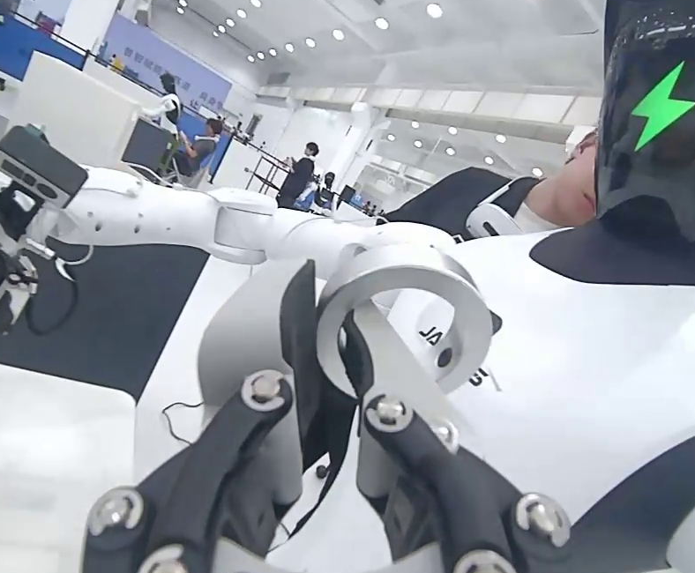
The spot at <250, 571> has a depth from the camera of 0.060 meters.
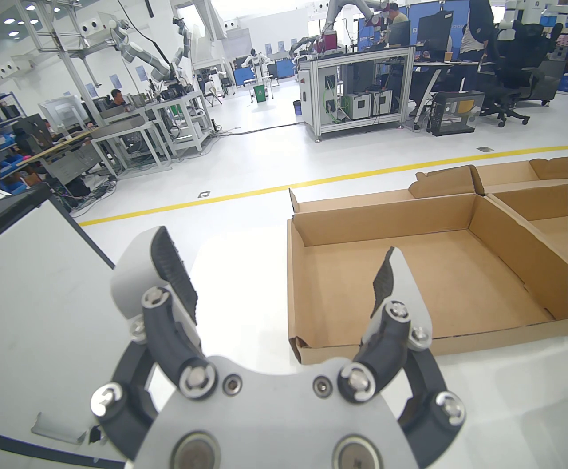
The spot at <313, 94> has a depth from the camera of 2.593 meters.
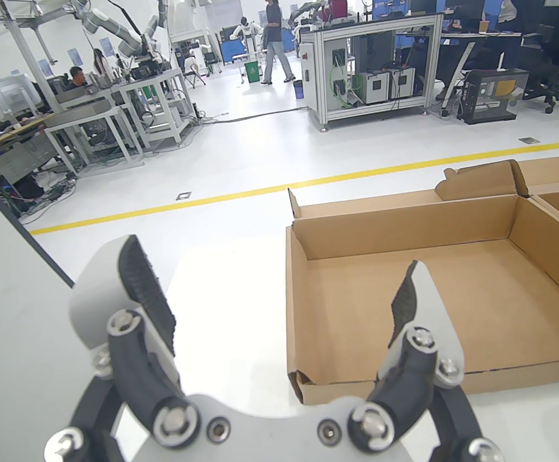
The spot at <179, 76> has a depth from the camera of 3.954 meters.
